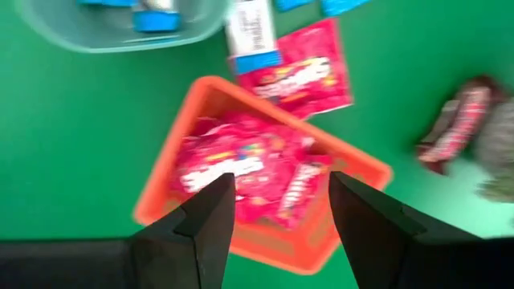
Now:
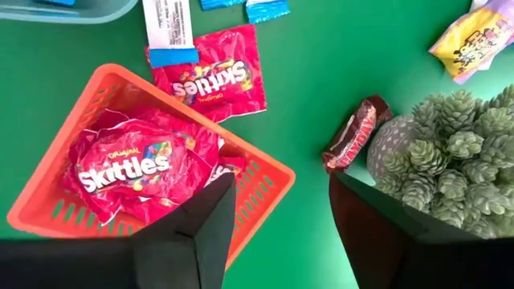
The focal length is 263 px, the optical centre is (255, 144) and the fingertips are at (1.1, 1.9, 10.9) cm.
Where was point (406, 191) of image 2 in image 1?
out of view
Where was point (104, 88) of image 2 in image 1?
[201, 98]
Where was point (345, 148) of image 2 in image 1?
[446, 139]
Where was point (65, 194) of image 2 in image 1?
[173, 195]
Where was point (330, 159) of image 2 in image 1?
[425, 152]
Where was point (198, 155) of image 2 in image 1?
[285, 154]
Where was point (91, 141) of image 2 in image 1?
[192, 147]
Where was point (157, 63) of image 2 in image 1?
[242, 70]
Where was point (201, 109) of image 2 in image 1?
[285, 109]
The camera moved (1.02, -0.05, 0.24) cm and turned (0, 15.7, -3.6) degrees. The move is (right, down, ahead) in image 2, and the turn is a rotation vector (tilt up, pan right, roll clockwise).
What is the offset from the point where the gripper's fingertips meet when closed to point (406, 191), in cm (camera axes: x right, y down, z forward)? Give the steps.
Same point in image 1: out of view, so can't triangulate
Depth by eye: about 21.1 cm
Right of the camera: about 12.3 cm
Down from the camera: about 3.8 cm
Offset = (right, down, depth) - fingertips = (12.3, 3.8, 21.1) - (1.1, 1.9, 10.9) = (11.2, 1.9, 10.2) cm
Between the fingers? no
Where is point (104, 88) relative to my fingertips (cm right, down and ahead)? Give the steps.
Same point in image 1: (201, 98)
Lens distortion: small
With the camera's turn undone = (201, 98) rotated by (0, -15.7, 3.6) degrees = (123, 87)
Shift in x = 123 - 104 = 19 px
Pixels from centre = 123 - 255 = -132 px
Depth = (focal length * move right - pixels from centre * move ahead) / shift = (263 * 1.02 - (-132) * 0.24) / 19 = (268.26 - (-31.68)) / 19 = 299.94 / 19 = 15.8 cm
Right of the camera = (x - centre x) * depth / focal length = (104 - 255) * 15.8 / 263 = -9.1 cm
Down from the camera = (y - centre y) * depth / focal length = (88 - 144) * 15.8 / 263 = -3.4 cm
Offset = (right, down, depth) - fingertips = (-9.1, -3.4, 15.8) - (1.1, 1.9, 10.9) = (-10.2, -5.3, 4.9) cm
Between the fingers? no
